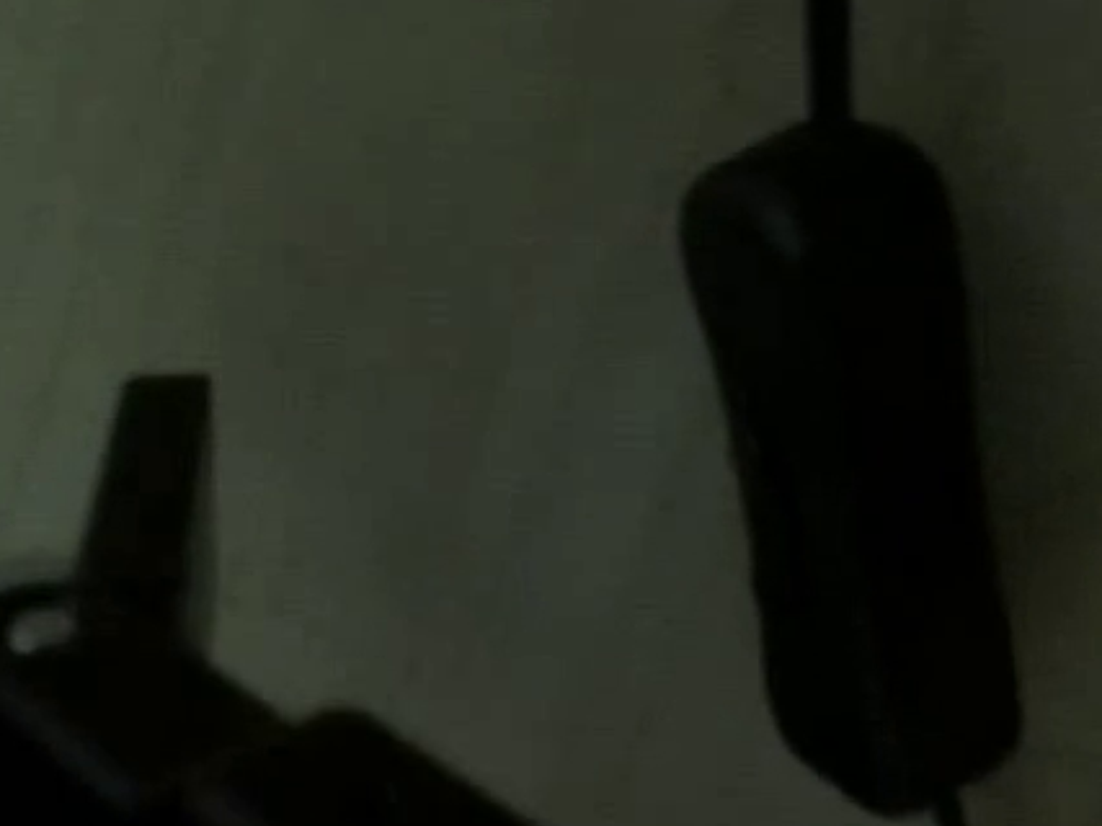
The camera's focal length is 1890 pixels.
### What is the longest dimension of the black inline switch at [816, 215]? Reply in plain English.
Approximately 5.9 cm.

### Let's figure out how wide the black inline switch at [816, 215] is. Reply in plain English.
Looks like 2.0 cm.

